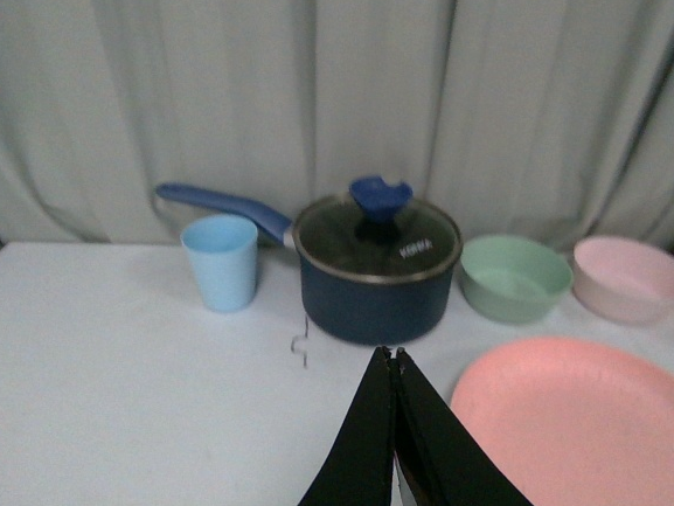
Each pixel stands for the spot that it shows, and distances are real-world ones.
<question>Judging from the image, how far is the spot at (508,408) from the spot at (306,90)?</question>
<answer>35.1 cm</answer>
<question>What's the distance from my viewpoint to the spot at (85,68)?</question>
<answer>44.7 cm</answer>
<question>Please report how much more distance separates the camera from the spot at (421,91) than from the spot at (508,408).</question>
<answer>7.4 cm</answer>
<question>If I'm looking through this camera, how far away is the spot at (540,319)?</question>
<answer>49.6 cm</answer>
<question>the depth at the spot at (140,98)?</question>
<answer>47.7 cm</answer>
